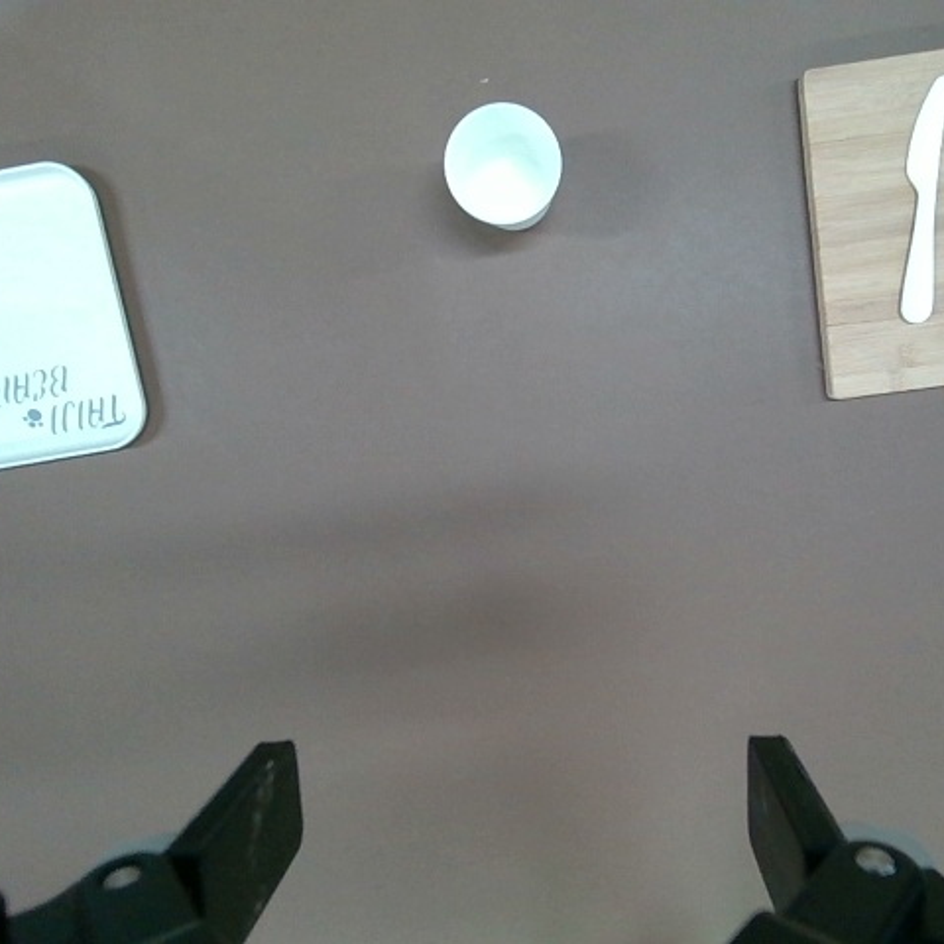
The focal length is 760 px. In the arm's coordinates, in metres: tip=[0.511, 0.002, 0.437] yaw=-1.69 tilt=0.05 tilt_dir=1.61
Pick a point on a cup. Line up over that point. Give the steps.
Cup: at (504, 162)
Where the gripper would land: (581, 482)
Gap right in the picture ≈ -0.047 m
Gap up in the picture ≈ 0.225 m
Picture right, in the arm's axes = (cos(yaw), sin(yaw)) = (cos(-1.69), sin(-1.69)) = (-0.119, -0.993)
Picture up, in the arm's axes = (-sin(yaw), cos(yaw)) = (0.993, -0.119)
Move = gap right · picture right + gap up · picture up = -0.047 · (-0.119, -0.993) + 0.225 · (0.993, -0.119) = (0.229, 0.020) m
New position = tip + move = (0.511, 0.002) + (0.229, 0.020) = (0.740, 0.022) m
Distance to move = √(0.229² + 0.020²) = 0.230 m
Lined up to begin with (within 0.02 m)? 0.230 ≥ 0.02, so no
